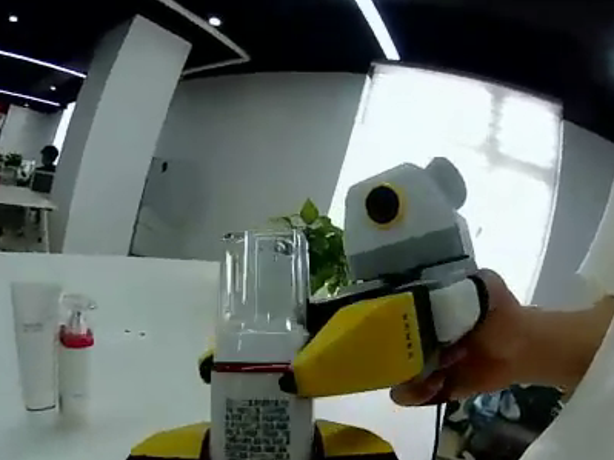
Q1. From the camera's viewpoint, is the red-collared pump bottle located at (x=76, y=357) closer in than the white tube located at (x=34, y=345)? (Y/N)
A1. N

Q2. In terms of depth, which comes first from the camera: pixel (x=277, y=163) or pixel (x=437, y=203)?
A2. pixel (x=437, y=203)

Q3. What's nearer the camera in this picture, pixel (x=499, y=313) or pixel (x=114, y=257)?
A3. pixel (x=499, y=313)

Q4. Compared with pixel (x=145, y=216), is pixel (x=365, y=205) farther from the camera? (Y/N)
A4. N

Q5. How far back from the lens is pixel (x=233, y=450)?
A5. ~7.2 cm

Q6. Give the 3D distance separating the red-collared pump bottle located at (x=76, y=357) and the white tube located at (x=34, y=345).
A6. ~5.2 cm

